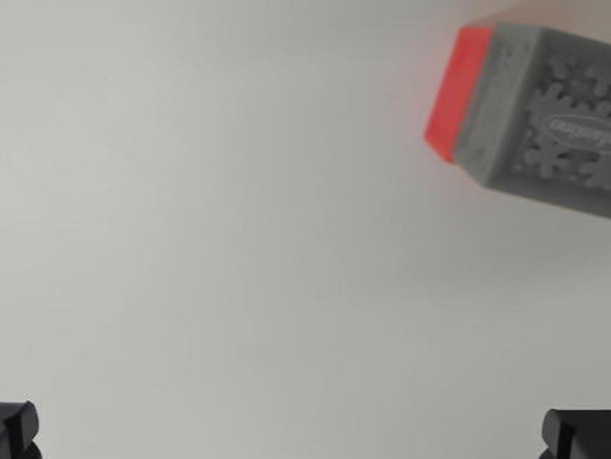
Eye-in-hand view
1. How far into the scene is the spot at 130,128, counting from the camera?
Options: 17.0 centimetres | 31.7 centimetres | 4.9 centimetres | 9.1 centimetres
31.7 centimetres
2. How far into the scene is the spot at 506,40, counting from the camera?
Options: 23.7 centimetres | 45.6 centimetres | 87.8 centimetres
23.7 centimetres
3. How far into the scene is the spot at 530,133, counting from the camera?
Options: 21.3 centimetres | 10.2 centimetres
21.3 centimetres
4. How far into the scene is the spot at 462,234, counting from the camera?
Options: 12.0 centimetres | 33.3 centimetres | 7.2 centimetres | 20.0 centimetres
33.3 centimetres
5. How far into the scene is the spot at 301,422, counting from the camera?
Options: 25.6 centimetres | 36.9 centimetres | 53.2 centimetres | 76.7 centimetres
36.9 centimetres
